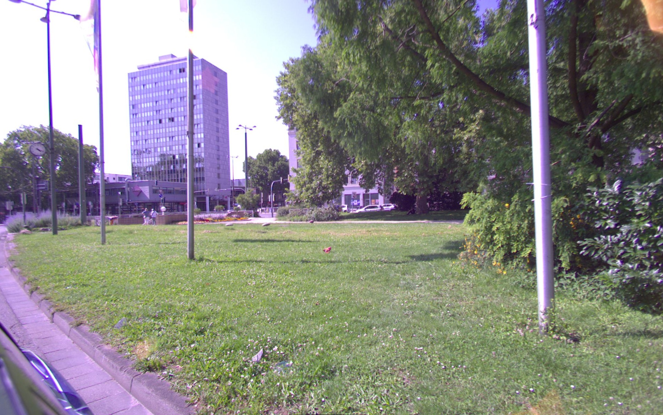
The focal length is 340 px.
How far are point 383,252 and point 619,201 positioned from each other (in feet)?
17.9

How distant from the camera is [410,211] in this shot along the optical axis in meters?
40.0

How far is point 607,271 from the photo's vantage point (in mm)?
4299

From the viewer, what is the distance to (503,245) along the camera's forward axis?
5854mm

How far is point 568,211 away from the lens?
420 centimetres

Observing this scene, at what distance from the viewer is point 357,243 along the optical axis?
10740 mm

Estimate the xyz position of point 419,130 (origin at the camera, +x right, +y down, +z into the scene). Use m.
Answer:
(3.35, -2.64, 12.44)

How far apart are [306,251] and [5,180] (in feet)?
323

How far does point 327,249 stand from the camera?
32.1ft

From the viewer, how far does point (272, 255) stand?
8.91 m

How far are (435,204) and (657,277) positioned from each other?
40.1 m

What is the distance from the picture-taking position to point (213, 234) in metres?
14.8

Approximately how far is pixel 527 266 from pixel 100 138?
563 inches

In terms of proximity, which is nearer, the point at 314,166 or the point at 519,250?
the point at 519,250

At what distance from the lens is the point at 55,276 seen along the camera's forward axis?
7.09 meters

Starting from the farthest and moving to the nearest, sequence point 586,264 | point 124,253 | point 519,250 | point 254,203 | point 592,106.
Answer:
point 254,203 → point 124,253 → point 592,106 → point 519,250 → point 586,264

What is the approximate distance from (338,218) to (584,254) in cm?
2759

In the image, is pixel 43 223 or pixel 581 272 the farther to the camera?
pixel 43 223

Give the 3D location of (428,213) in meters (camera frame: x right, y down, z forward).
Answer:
(9.98, 0.68, 33.76)

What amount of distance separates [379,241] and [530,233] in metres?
6.63

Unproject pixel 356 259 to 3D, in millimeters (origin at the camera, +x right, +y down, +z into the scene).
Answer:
(691, 1182, 7896)

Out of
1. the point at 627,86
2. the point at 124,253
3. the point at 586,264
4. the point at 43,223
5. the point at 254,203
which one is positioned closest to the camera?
the point at 627,86

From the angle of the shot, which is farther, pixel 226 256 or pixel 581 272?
pixel 226 256
